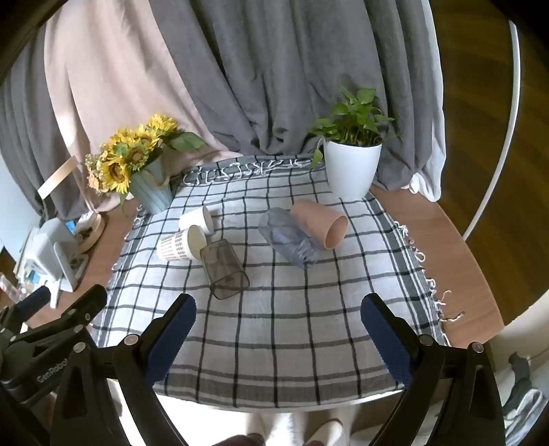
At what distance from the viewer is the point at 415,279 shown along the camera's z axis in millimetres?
328

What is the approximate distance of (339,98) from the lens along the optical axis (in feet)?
1.513

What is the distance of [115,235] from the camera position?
1.726 feet

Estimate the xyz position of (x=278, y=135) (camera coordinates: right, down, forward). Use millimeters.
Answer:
(1, -289, 565)

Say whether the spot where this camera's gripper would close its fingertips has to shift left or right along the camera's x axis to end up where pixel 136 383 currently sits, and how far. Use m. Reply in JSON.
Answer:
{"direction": "left", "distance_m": 0.045}

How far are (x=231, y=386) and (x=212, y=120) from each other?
67.4cm

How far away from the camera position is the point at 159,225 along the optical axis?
51.8 cm

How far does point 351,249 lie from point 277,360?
9.72 inches

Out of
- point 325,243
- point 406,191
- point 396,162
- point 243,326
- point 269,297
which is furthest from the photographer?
point 406,191

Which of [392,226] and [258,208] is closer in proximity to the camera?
[392,226]

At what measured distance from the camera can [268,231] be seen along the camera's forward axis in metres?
0.428

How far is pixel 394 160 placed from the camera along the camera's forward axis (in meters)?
0.478

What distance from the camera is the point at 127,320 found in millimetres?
326

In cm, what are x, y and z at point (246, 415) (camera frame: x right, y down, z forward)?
(-4.6, 26.3, 22.3)

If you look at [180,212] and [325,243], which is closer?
[325,243]

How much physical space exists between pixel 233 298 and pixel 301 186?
0.349 m

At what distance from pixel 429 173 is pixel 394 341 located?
58.8cm

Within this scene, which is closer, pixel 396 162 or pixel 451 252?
pixel 451 252

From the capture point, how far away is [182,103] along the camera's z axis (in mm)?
491

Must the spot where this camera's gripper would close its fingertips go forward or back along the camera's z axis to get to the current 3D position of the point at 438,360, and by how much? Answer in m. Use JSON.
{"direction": "back", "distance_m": 0.081}

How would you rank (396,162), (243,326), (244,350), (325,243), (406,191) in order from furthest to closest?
(406,191), (396,162), (325,243), (243,326), (244,350)

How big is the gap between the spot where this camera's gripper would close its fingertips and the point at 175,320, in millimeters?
67

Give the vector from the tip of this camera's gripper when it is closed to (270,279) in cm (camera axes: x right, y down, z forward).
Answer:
(-1.3, 4.3, 24.5)

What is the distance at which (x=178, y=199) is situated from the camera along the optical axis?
59.2 centimetres

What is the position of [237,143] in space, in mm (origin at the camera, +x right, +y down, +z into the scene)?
(-132, -304, 642)

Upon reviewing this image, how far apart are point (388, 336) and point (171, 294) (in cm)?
39.8

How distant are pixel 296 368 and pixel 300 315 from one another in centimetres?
8.9
